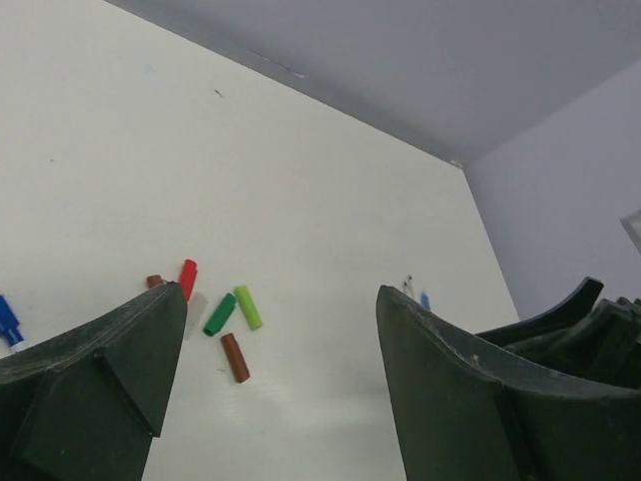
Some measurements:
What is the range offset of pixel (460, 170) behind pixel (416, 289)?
29.7 centimeters.

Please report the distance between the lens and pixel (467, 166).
94.1 centimeters.

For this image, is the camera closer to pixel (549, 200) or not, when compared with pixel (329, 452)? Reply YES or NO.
NO.

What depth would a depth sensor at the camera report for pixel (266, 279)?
43.3 centimeters.

